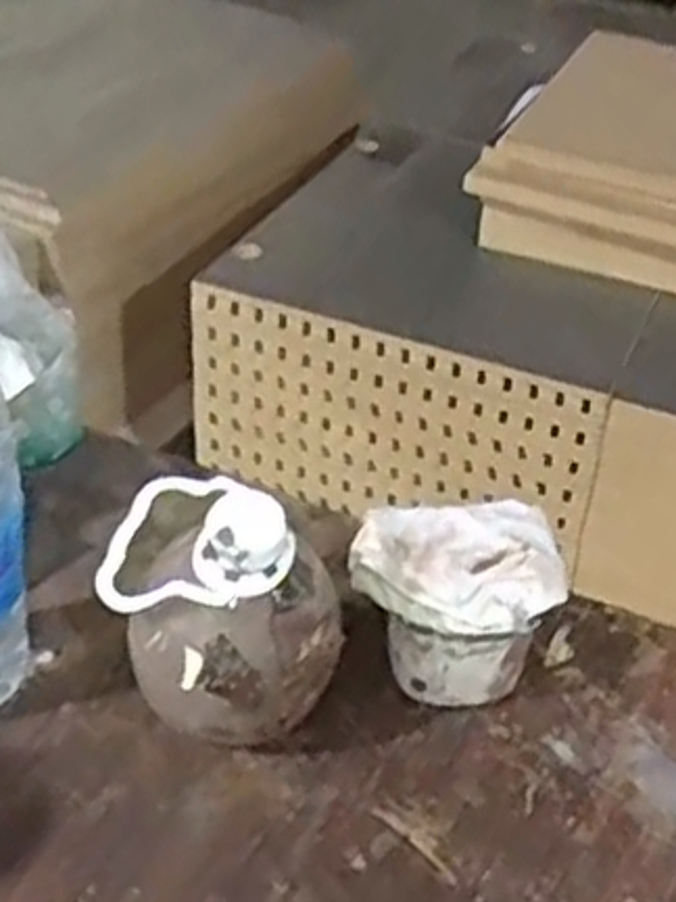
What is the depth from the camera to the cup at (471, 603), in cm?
60.6
